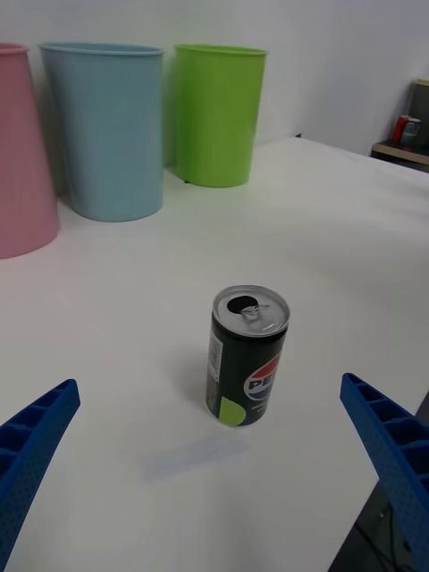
Input: What depth does the camera see the can at? Use cm.
Output: 23.4 cm
Input: Let me know the length of the can. Use cm.
Output: 11.0 cm
Input: Edge to edge, how wide is the can? Use cm.
Output: 5.0 cm
